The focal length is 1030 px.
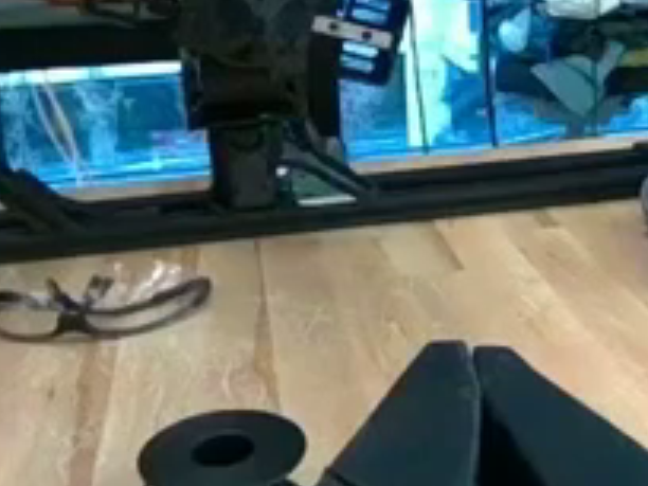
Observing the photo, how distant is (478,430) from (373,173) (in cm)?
78.0

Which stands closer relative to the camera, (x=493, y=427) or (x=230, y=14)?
(x=493, y=427)

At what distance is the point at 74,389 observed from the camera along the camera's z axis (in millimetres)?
557

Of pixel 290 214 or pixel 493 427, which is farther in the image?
pixel 290 214

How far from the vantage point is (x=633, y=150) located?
0.855 m

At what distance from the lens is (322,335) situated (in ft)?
1.947

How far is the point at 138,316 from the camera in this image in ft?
2.098

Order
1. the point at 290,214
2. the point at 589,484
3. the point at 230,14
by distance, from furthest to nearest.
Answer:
the point at 290,214 → the point at 230,14 → the point at 589,484

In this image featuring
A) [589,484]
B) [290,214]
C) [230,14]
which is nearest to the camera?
[589,484]

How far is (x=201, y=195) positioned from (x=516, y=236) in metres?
0.251

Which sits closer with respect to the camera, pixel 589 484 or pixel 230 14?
pixel 589 484

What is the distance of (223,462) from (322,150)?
16.78 inches

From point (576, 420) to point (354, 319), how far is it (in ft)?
1.743

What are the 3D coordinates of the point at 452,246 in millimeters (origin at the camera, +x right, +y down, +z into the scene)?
(91, 2, 719)

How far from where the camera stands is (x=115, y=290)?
0.680m

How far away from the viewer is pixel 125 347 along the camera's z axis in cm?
60.0

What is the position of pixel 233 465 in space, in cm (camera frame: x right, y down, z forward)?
(-3.6, 9.1, 42.5)

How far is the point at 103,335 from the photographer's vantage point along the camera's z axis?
2.026 ft

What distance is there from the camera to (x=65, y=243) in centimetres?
75.9

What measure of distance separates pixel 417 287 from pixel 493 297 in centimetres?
5.2

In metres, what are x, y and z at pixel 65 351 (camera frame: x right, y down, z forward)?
(-0.148, 0.062, 0.602)

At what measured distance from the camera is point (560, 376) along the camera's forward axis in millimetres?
525

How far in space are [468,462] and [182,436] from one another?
0.368m
